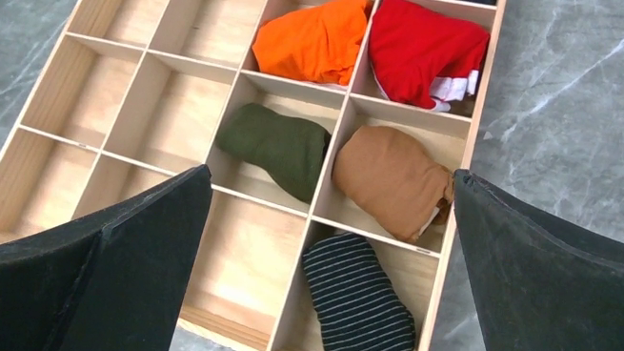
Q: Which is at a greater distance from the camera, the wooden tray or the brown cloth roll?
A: The wooden tray
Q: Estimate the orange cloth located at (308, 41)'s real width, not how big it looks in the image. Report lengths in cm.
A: 10.0 cm
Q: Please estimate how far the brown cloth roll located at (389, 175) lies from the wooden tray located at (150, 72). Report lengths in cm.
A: 27.3 cm
